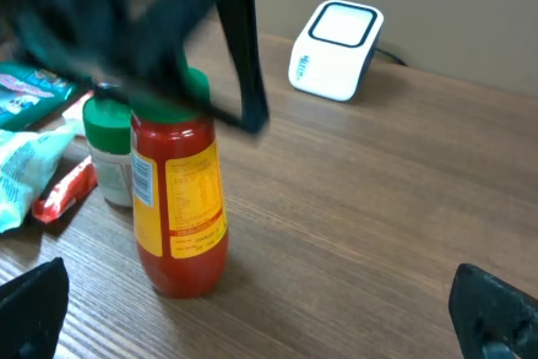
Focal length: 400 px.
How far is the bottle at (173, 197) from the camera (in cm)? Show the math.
Physical size ≈ 5.0 cm
Endpoints: (134, 198), (222, 196)
Apparent size = sqrt((222 - 134)^2 + (198 - 196)^2) = 88 px
Depth = focal length * physical size / apparent size = 400 * 5.0 / 88 = 22.7 cm
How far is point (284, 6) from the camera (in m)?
0.643
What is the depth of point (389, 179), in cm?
38.4
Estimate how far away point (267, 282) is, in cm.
28.3
